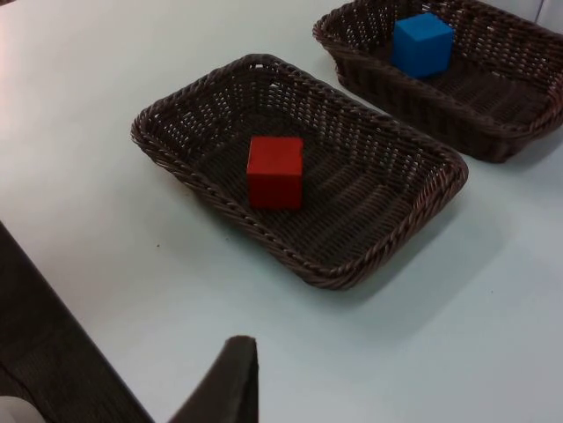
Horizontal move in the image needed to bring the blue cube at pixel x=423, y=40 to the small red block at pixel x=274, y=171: left.
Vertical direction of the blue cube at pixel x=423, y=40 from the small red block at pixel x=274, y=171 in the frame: up
